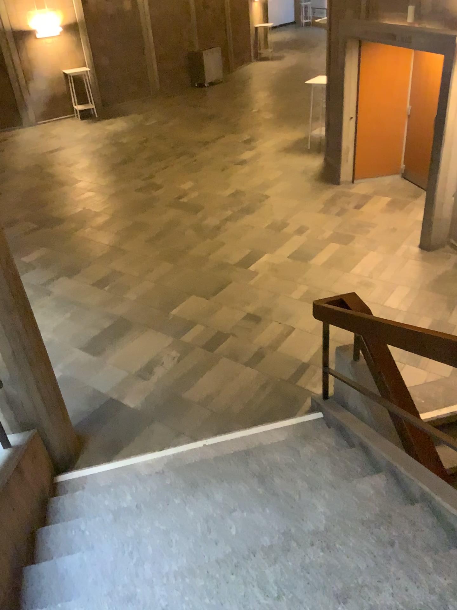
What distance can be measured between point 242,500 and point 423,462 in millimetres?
1048

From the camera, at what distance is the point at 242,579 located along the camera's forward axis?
212cm

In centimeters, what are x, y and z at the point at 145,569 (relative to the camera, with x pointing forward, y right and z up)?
(229, -37, -123)

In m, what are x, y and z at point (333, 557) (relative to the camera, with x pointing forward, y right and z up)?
(2.14, 0.45, -1.10)

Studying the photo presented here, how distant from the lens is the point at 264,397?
410 centimetres

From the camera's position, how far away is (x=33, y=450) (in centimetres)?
312

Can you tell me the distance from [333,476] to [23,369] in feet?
6.39

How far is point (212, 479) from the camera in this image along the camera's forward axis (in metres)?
3.05

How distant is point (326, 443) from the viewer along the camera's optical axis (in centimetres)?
322

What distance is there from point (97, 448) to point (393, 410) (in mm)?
2123

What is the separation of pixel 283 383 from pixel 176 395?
2.96ft

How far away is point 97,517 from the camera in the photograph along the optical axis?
9.28ft

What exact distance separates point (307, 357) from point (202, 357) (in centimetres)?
95

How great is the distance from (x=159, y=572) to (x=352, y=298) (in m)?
1.96

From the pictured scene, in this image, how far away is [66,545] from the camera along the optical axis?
2.61 m

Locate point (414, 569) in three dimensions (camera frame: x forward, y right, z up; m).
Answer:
(2.01, 0.74, -1.08)

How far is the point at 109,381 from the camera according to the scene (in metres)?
4.45

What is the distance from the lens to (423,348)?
2.18m
